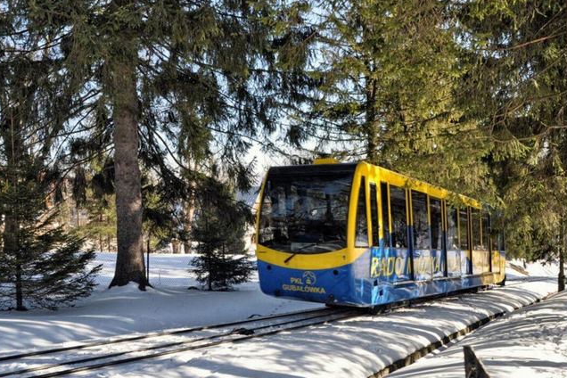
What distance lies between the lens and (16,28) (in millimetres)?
11859

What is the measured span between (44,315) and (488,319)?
11038 mm

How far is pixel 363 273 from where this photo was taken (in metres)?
11.3

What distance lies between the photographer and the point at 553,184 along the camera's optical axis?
43.2ft

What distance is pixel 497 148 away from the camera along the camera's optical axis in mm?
9445

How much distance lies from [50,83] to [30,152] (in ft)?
11.5

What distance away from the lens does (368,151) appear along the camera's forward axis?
56.7ft

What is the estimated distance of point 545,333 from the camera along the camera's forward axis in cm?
946

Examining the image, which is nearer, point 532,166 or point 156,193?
point 532,166

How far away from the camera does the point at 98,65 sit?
1290 cm

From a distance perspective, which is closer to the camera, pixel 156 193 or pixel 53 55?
pixel 53 55

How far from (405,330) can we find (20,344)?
691cm

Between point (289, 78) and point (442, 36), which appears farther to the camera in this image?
point (289, 78)

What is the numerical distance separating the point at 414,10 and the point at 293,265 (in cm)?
582

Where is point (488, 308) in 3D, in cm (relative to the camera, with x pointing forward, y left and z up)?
(1550, -583, -342)

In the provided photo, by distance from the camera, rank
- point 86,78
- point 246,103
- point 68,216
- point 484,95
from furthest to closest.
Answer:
point 68,216
point 246,103
point 86,78
point 484,95

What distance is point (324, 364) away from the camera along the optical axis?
7515mm

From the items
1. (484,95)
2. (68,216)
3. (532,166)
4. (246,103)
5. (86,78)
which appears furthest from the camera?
(68,216)

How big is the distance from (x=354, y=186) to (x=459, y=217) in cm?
674

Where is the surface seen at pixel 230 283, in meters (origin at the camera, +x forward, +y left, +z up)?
(19.49, 1.86, -3.34)

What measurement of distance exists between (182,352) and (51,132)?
7610 mm

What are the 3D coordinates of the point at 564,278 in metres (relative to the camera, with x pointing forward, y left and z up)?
(24.05, -12.49, -3.98)

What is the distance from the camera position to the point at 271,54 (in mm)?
16365
